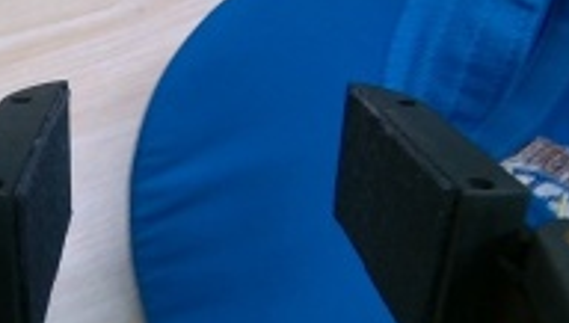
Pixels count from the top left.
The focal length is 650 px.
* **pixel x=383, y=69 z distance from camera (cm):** 17.3
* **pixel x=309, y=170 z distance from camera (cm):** 15.5
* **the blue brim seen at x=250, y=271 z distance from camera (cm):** 14.6
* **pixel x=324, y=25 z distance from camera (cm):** 15.9
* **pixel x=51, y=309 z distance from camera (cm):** 14.4
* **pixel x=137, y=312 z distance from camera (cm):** 14.8
